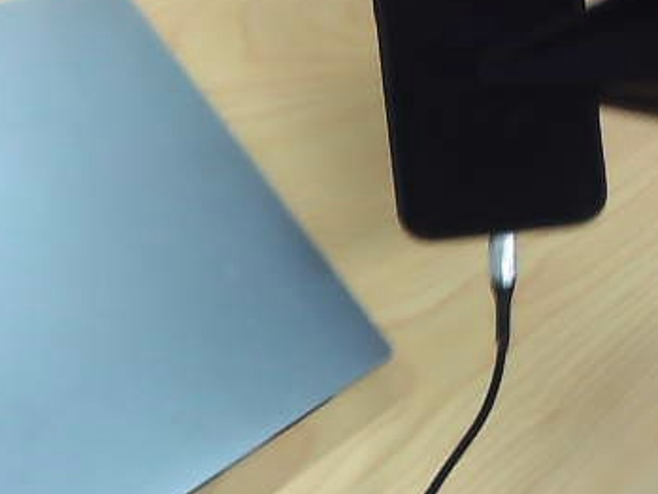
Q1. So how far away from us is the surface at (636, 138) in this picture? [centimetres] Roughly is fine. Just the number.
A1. 60

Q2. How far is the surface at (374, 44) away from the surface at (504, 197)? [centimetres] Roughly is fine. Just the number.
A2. 22

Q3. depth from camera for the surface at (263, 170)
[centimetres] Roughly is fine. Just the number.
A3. 43

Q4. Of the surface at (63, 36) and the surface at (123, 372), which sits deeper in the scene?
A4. surface at (63, 36)

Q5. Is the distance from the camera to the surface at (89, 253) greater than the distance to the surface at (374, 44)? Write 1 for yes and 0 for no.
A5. 0

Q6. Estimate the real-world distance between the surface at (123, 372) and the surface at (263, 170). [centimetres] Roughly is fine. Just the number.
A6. 15

